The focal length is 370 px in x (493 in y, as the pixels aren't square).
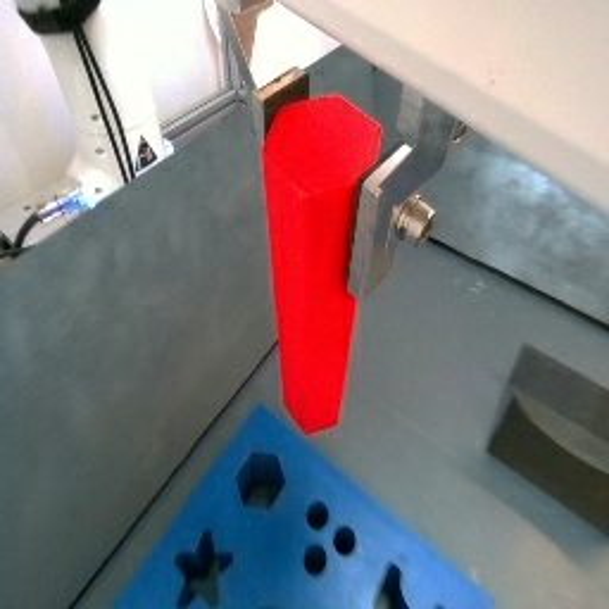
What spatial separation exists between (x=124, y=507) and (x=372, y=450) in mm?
247

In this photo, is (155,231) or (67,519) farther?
(155,231)

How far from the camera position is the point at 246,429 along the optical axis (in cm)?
35.4

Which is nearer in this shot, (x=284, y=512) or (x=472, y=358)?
(x=284, y=512)

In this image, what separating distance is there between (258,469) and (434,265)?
1.169ft

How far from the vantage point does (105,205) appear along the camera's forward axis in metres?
0.364

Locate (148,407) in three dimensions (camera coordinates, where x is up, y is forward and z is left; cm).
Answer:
(-7.5, 36.9, 14.8)

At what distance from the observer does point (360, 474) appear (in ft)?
1.246

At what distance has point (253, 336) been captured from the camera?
450 millimetres

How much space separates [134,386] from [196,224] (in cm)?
14.8

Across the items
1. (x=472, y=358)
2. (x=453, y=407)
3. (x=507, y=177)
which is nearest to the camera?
(x=453, y=407)

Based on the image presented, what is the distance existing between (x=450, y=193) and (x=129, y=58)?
47.3 centimetres

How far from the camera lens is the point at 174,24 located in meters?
0.878

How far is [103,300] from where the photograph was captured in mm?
354

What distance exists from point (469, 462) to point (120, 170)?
50.1 cm

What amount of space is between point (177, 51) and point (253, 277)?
0.668 m

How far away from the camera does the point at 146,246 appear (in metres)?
0.385

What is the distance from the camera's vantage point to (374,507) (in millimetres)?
310

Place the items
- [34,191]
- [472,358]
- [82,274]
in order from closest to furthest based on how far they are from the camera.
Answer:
[82,274]
[472,358]
[34,191]

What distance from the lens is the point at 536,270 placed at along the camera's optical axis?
1.692 ft

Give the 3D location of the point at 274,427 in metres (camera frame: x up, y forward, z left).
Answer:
(-0.085, 0.354, 0.021)

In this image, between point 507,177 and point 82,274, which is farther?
point 507,177

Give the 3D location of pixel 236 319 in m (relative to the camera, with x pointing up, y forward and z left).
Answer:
(-0.011, 0.440, 0.071)
